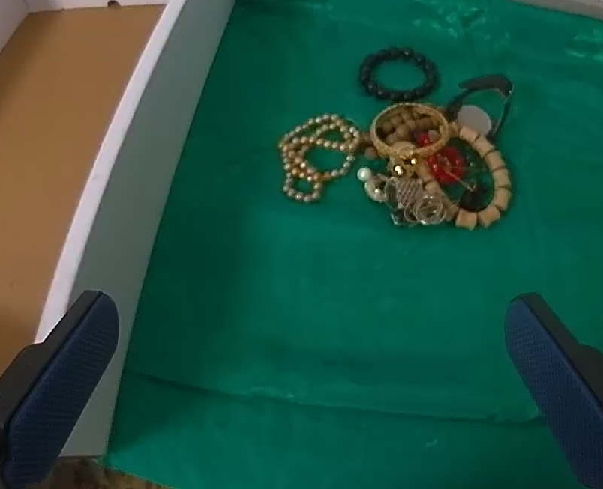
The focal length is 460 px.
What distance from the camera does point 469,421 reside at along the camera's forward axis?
11.72 inches

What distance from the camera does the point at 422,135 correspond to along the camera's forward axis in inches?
14.18

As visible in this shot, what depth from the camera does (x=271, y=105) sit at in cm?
40.5

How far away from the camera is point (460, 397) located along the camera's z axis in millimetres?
304

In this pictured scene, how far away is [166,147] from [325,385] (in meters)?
0.22

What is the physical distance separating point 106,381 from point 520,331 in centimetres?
28.6

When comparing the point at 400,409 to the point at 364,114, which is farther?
the point at 364,114

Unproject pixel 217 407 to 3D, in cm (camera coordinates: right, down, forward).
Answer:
(-5.9, 11.8, 31.2)

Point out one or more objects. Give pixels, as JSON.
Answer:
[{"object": "chunky wooden bead bracelet", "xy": [490, 186]}, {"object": "pearl strand", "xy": [317, 156]}, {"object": "gold bangle", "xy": [409, 127]}, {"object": "black bead bracelet", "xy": [397, 73]}]

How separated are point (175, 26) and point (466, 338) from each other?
12.93 inches

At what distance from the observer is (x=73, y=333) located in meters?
0.09

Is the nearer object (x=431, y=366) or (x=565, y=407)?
(x=565, y=407)

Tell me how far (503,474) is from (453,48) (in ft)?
1.29

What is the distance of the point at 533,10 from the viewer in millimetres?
404

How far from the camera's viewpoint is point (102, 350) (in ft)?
0.33

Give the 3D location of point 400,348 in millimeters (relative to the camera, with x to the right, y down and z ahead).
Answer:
(70, 76, 321)

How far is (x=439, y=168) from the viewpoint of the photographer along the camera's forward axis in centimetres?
35.8

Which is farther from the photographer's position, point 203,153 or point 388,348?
point 203,153
